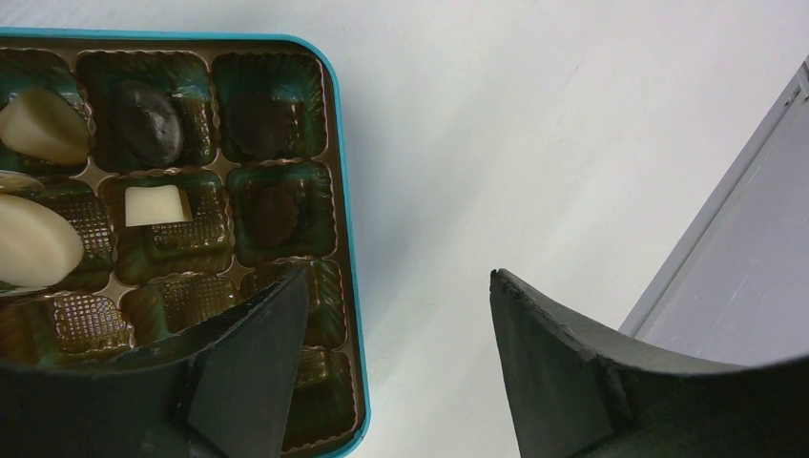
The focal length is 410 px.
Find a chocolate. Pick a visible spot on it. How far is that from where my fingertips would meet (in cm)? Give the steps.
Where the fingertips would meet: at (398, 277), depth: about 15.0 cm
Chocolate: at (147, 126), depth: about 16.4 cm
Forward = object depth - fingertip depth = 16.4 - 15.0 = 1.4 cm
Right of the fingertips: about -10.1 cm
Down from the fingertips: about -5.8 cm
Straight-line distance = sqrt(forward^2 + right^2 + down^2) = sqrt(1.4^2 + (-10.1)^2 + (-5.8)^2) = 11.7 cm
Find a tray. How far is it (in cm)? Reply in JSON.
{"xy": [164, 300], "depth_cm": 18.5}
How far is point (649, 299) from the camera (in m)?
0.345
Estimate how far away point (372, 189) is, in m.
0.234
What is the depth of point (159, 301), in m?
0.183
